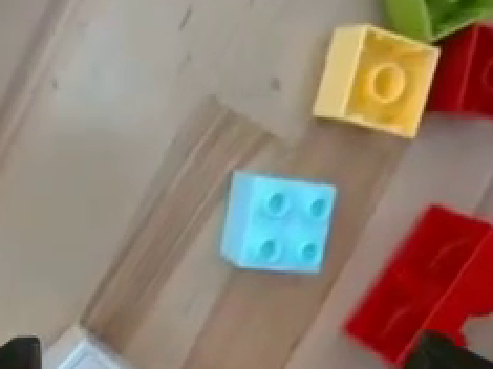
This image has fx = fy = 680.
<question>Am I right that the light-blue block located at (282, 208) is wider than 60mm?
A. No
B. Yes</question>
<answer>A</answer>
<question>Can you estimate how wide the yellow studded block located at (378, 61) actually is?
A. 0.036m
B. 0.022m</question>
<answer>A</answer>
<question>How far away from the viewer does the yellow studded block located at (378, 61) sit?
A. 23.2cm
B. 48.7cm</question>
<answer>A</answer>
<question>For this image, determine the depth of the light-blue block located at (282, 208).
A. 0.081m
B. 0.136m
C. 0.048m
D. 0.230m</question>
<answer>D</answer>
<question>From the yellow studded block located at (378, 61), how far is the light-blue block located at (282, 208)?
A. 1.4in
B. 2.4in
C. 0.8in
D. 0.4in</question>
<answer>B</answer>
